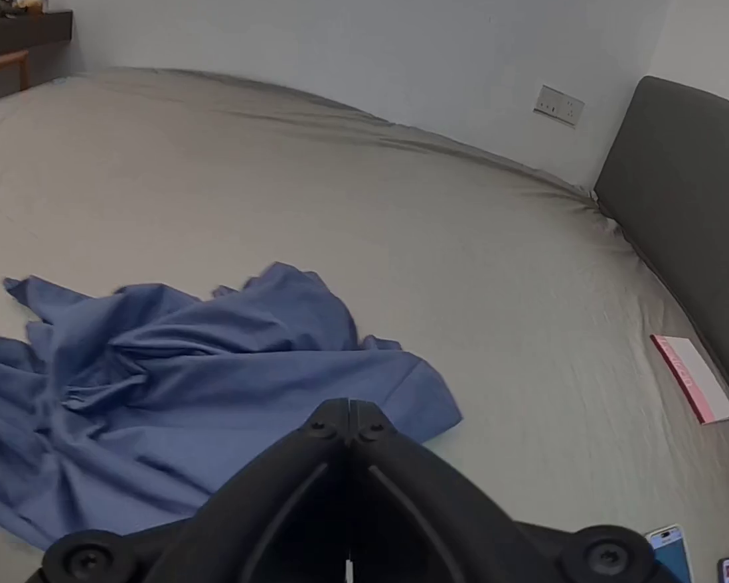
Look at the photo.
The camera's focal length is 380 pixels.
(1) What's the as-the-crow-flies distance from pixel (558, 160) to pixel (478, 97)? In meters, please. Return JSON.
Solution: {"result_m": 0.383}
(2) What's the z-distance of pixel (558, 160) from the camera? In meters, please. Return JSON.
Solution: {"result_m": 1.212}
(3) camera to pixel (478, 97) distance pls
In meters, please. Return JSON.
Solution: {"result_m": 1.123}
(4) I need to know: is pixel (540, 193) over 0.7 meters from the camera? Return JSON.
Solution: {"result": true}
